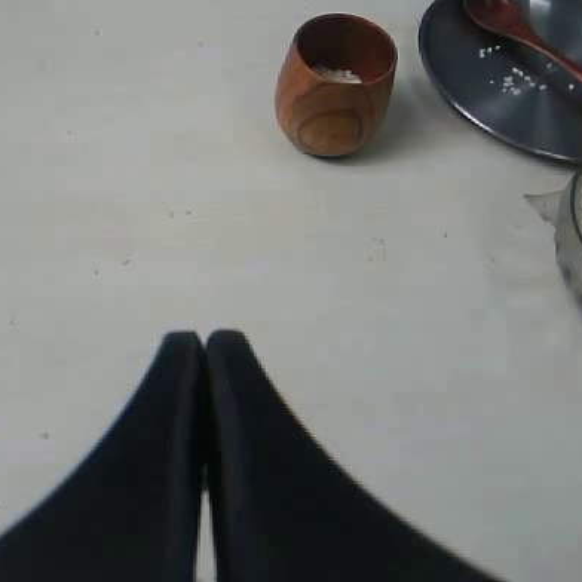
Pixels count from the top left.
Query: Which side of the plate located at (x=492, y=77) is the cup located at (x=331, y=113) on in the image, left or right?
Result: Left
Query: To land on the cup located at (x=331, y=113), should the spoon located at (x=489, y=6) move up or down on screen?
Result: Down
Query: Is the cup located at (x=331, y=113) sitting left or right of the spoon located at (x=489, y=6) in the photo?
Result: Left
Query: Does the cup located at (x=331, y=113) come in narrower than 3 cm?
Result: No
